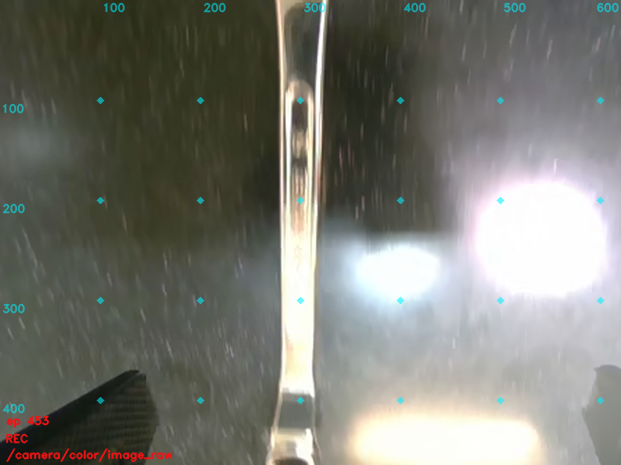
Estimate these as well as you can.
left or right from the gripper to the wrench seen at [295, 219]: left
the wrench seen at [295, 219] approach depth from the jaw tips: 6 cm
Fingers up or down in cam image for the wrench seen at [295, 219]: up
